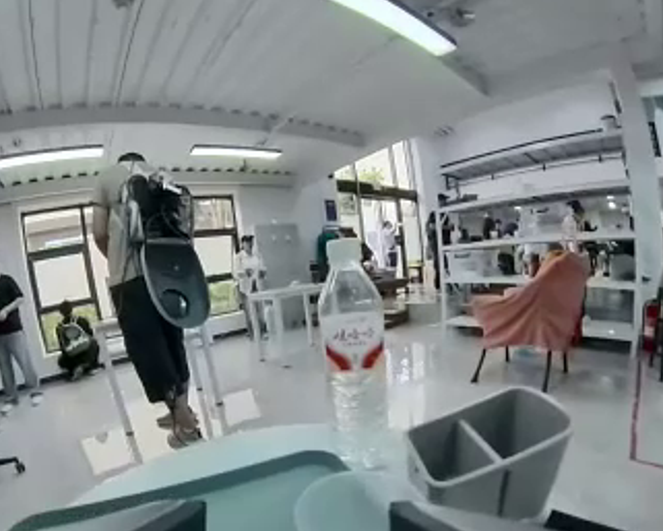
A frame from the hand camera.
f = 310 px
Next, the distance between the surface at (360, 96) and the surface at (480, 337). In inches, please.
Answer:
I get 120.9 inches.
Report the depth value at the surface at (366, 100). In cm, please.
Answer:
383.6 centimeters or so.
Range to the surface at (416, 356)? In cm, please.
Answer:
292.1 centimeters.
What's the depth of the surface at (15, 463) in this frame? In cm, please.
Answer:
Estimated at 104.1 centimeters.
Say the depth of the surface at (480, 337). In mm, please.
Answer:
I'd estimate 3306 millimeters.
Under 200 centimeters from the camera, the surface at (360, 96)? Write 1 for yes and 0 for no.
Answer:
0
